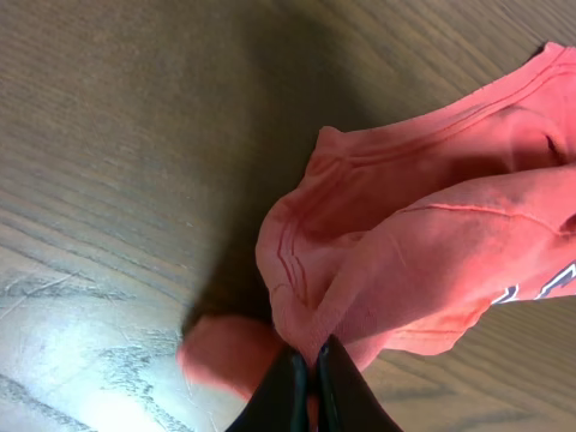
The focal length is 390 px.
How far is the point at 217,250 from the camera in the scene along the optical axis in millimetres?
223

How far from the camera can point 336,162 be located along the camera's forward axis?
23.2 centimetres

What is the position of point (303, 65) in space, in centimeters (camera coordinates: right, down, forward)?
(0.9, -9.1, 23.6)

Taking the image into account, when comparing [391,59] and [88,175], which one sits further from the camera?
[391,59]

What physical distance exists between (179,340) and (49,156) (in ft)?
0.378

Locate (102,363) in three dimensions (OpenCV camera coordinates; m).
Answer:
(-0.096, 0.076, 0.207)

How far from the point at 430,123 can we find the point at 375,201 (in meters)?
0.069

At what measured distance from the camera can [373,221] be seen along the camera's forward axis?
234mm

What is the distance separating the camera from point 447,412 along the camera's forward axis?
0.870 ft

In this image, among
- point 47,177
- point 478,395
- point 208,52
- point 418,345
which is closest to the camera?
point 47,177

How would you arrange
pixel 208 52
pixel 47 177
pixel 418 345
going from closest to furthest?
pixel 47 177 → pixel 208 52 → pixel 418 345

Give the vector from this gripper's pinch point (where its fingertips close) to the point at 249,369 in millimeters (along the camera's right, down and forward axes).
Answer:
(-26, 47, 112)

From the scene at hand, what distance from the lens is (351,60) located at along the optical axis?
244mm

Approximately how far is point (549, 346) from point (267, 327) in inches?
9.05

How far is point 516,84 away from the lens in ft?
0.895

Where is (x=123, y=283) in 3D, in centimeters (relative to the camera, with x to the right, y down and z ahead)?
(-8.6, 3.6, 21.0)

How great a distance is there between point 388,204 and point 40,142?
0.190 m

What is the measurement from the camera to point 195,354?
210 millimetres

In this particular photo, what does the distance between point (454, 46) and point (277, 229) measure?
0.183 meters

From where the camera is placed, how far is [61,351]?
7.97 inches

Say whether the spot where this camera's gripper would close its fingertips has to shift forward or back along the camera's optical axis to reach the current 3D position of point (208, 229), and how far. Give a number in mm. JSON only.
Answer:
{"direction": "forward", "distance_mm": 126}

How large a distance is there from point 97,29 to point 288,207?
0.135 meters

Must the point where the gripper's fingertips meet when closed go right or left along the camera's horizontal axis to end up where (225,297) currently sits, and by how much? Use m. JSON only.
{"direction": "left", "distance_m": 0.041}

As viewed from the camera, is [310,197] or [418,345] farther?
[418,345]

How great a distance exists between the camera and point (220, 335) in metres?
0.213

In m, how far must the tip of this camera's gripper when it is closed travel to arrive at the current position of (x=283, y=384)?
0.029
